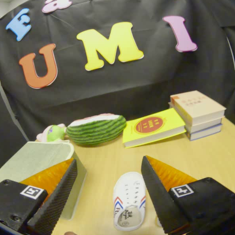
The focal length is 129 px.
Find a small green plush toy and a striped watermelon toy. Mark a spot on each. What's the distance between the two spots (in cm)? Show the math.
Small green plush toy: pixel (53, 133), depth ≈ 64.1 cm
Striped watermelon toy: pixel (96, 128), depth ≈ 57.4 cm
Offset in the image plane ≈ 24.7 cm
Depth offset = 64.1 - 57.4 = 6.7 cm
Total distance = √(offset in the image plane² + depth offset²) = √(24.7² + 6.7²) = 25.6 cm
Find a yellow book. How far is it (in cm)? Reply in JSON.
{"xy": [153, 126], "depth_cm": 55.3}
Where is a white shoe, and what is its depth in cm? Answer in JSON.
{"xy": [129, 201], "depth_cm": 22.6}
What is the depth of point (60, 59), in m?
0.768
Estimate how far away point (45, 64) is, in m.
0.784
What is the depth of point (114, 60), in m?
0.744
